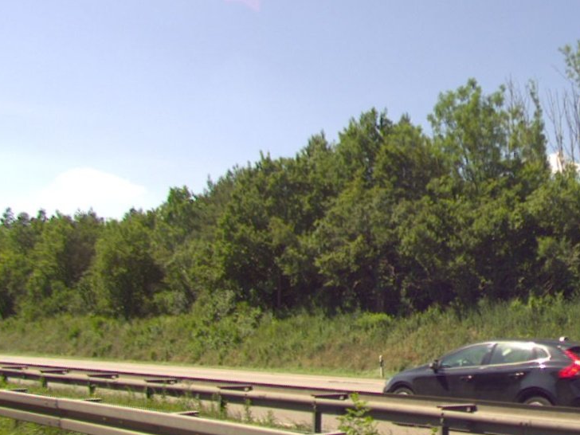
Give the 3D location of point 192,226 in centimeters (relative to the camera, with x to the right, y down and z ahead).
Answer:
(-790, 85, 7050)

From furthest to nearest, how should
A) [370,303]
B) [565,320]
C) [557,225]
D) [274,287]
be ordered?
[274,287] > [370,303] > [557,225] > [565,320]

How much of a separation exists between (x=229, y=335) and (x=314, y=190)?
1100 cm

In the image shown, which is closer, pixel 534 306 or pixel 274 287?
pixel 534 306

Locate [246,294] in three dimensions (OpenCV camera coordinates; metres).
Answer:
(-2.83, 5.05, 55.37)

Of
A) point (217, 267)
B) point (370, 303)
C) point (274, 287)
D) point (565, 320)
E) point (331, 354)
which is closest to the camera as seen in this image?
point (565, 320)

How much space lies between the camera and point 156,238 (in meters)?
72.4

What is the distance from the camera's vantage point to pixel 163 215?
259ft

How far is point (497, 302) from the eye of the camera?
3833 centimetres

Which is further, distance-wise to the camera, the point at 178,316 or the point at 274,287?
the point at 178,316

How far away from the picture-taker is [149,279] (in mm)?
66665

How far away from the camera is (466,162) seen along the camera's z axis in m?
49.0

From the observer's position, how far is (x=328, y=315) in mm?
47571

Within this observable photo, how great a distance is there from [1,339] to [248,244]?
41493 millimetres

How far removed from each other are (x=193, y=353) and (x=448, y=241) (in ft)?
63.2

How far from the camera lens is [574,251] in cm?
3557

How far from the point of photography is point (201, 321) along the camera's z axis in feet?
189

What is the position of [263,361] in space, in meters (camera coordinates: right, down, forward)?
(-1.47, 7.77, 45.11)

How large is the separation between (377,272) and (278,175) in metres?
12.2

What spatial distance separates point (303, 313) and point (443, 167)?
12.9 meters

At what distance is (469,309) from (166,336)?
84.3 ft

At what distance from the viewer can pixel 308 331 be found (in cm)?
4665

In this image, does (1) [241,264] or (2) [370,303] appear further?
(1) [241,264]
